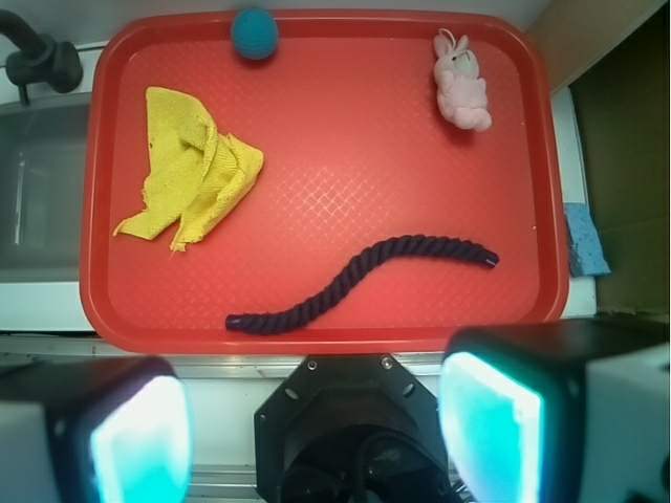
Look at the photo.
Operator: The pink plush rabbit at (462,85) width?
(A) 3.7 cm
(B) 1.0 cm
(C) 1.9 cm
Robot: (A) 3.7 cm
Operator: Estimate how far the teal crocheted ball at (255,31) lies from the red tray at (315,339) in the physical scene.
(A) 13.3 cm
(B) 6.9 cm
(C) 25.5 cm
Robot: (C) 25.5 cm
